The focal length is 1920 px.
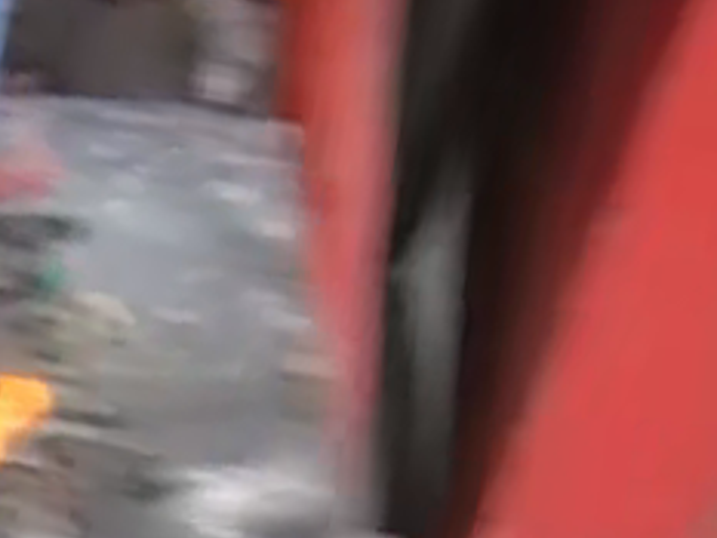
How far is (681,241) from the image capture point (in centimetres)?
151.7

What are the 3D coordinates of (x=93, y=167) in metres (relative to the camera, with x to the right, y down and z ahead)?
(-0.155, -0.060, 1.116)

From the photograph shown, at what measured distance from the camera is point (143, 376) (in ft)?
3.17

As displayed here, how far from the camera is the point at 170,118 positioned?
114.6cm

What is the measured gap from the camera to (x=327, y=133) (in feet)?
3.89

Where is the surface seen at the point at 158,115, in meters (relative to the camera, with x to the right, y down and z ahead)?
(-0.119, -0.092, 1.144)

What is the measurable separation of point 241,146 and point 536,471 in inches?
24.45

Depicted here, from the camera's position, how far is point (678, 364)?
1.59 m

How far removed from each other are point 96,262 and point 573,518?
765 mm

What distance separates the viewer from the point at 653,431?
163.1 cm

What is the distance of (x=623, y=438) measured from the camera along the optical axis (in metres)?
1.64

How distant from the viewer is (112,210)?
1.06 m

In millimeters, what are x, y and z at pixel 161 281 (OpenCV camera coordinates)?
(-105, 7, 1025)

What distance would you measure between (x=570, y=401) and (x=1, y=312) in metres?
0.74

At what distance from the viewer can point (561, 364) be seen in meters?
1.61
